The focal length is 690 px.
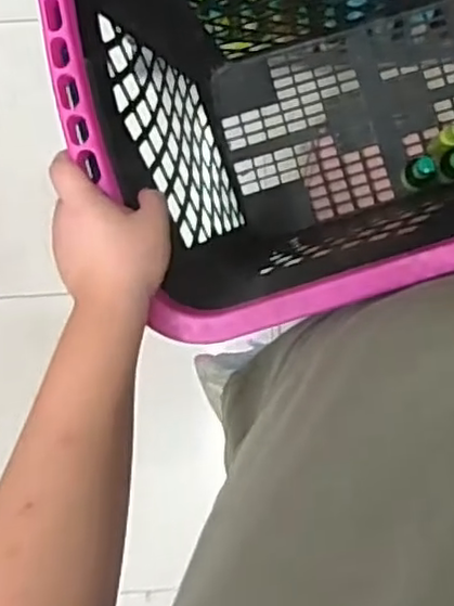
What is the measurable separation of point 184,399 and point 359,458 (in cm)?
78.2

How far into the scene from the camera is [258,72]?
944 millimetres

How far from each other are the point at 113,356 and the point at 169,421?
23.52 inches

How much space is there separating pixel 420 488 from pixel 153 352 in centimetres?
79.7

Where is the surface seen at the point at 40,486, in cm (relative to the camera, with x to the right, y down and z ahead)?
(-10.2, 9.7, 44.4)

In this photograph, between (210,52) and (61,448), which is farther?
(210,52)

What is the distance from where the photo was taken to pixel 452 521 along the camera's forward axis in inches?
10.43

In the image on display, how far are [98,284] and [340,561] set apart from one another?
0.930ft

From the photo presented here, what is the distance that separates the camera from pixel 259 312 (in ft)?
1.765

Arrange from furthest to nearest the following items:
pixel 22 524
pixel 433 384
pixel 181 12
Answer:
1. pixel 181 12
2. pixel 22 524
3. pixel 433 384

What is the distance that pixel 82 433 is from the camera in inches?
18.29

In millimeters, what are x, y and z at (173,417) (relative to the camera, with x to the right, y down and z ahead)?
(-70, 153, 1075)

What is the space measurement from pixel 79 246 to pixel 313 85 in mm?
540

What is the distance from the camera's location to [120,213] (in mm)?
525

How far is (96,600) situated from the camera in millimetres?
445

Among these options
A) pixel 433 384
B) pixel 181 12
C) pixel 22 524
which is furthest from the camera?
pixel 181 12

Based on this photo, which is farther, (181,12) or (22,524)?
(181,12)

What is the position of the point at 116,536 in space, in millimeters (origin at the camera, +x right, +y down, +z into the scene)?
(-62, 133, 469)

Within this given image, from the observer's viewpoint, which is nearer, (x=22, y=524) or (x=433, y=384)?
(x=433, y=384)

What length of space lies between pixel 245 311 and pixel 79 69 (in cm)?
23.1

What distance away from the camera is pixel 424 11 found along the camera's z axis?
896 mm

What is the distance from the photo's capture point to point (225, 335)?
0.540 m

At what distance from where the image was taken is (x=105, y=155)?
1.822ft
